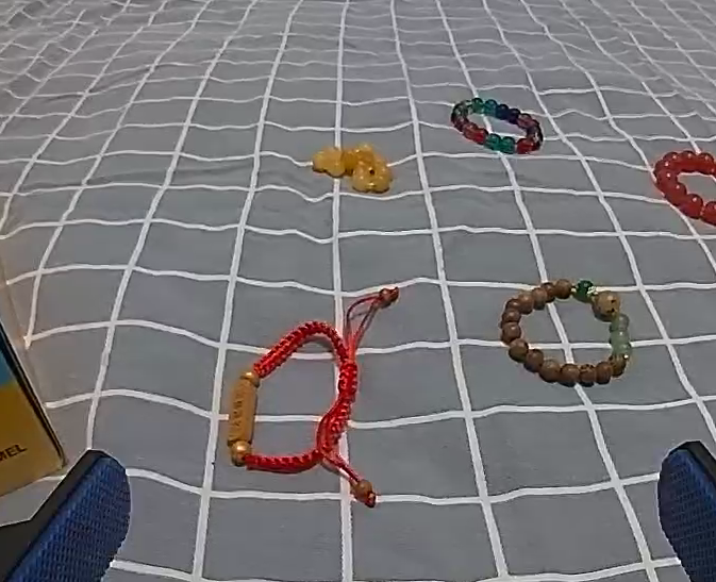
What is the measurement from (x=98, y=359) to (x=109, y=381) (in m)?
0.014

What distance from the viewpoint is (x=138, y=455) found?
22.7 cm

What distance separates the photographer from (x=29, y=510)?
0.689 ft

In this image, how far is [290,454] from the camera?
234 mm

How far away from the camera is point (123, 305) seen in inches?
11.06

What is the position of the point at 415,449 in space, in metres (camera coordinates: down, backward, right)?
(0.058, -0.236, 0.021)

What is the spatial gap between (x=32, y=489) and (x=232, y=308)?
0.118m

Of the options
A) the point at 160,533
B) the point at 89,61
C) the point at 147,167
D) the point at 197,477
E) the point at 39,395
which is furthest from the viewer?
the point at 89,61

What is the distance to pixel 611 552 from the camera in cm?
19.4

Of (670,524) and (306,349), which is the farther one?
(306,349)

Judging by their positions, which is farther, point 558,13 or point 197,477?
point 558,13

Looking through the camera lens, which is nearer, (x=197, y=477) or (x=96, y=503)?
(x=96, y=503)

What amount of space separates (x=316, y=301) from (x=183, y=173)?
12.8 centimetres

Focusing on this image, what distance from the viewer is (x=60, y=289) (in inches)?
11.36

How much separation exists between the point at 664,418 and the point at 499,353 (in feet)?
0.245

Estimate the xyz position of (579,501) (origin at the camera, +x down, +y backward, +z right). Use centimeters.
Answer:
(7.5, -21.3, 7.7)

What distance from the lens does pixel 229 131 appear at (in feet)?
1.315

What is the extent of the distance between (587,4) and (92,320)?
25.71 inches

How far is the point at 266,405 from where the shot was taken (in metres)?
0.253

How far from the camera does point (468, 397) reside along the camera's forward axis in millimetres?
253

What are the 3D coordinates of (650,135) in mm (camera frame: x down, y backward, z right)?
(-107, -411, 201)

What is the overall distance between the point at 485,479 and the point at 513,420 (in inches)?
1.15

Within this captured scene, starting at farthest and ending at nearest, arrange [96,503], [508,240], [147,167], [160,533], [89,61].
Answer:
[89,61] → [147,167] → [508,240] → [160,533] → [96,503]
